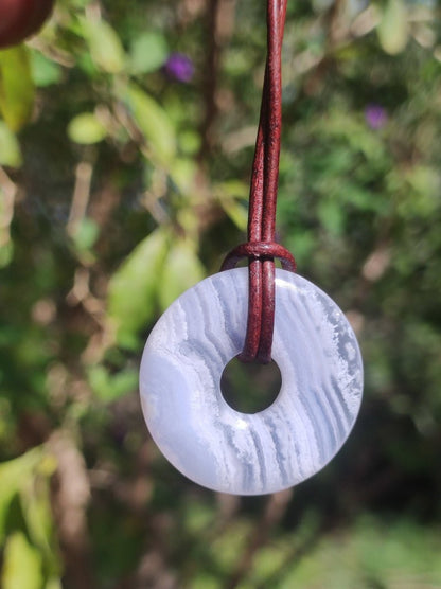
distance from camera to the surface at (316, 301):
14.9 cm.
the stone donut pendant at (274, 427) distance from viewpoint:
15.0 cm.
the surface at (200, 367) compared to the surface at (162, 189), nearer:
The surface at (200, 367).
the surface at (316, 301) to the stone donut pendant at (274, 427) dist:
1.8 cm.
